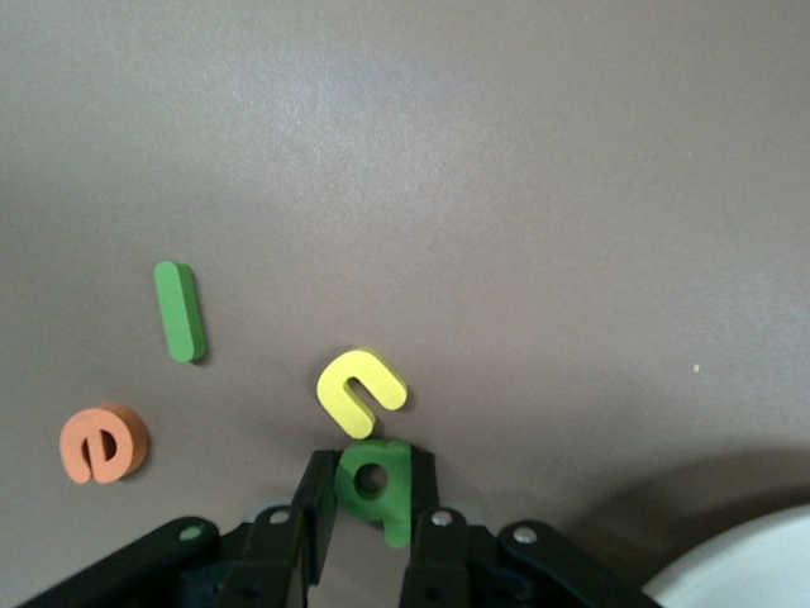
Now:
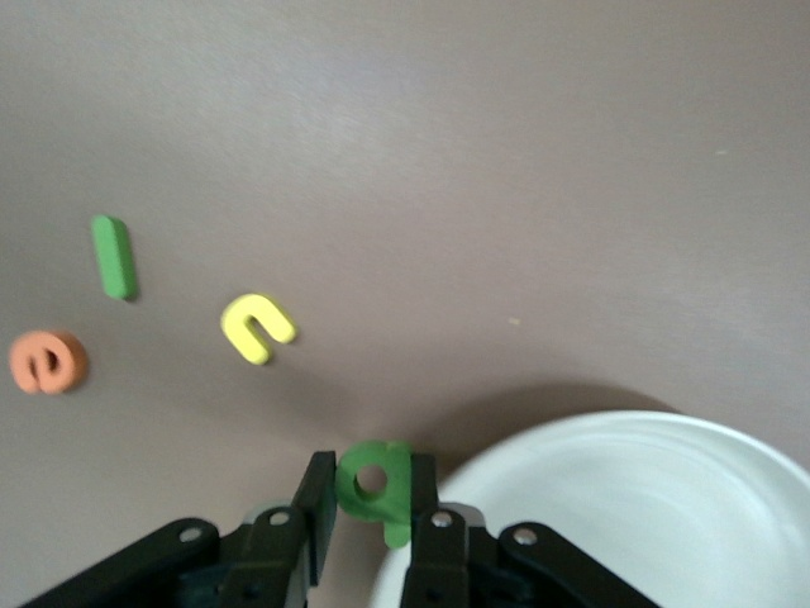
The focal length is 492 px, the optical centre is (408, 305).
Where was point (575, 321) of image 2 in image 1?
[782, 363]
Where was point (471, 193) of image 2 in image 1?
[629, 203]
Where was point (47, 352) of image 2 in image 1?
[103, 433]
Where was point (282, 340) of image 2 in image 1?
[391, 406]
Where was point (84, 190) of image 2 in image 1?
[144, 232]
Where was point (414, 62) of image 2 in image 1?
[545, 45]
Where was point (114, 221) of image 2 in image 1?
[180, 266]
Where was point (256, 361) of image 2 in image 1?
[357, 434]
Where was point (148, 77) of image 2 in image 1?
[218, 92]
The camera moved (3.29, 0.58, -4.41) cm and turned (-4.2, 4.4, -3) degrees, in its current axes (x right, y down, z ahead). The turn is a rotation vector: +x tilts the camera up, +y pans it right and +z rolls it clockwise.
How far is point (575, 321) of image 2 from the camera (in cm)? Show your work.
Same point in image 1: (782, 363)
Lens distortion: small
With the camera's turn undone = (782, 363) rotated by (4.2, -4.4, 3) degrees = (721, 342)
Shift in x = 721 − 575 = 146 px
Pixels from centre = 721 − 408 = 313 px
Depth = (focal length × move right − pixels from centre × move ahead) ÷ shift = (492 × 3.29 − 313 × (-4.41)) ÷ 146 = (1618.68 − (-1380.33)) ÷ 146 = 2999.01 ÷ 146 = 20.5 cm
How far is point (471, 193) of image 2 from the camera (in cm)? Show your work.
Same point in image 1: (629, 203)
Lens distortion: small
With the camera's turn undone = (629, 203) rotated by (4.2, -4.4, 3) degrees = (594, 179)
Shift in x = 594 − 471 = 123 px
Pixels from centre = 594 − 408 = 186 px
Depth = (focal length × move right − pixels from centre × move ahead) ÷ shift = (492 × 3.29 − 186 × (-4.41)) ÷ 123 = (1618.68 − (-820.26)) ÷ 123 = 2438.94 ÷ 123 = 19.8 cm
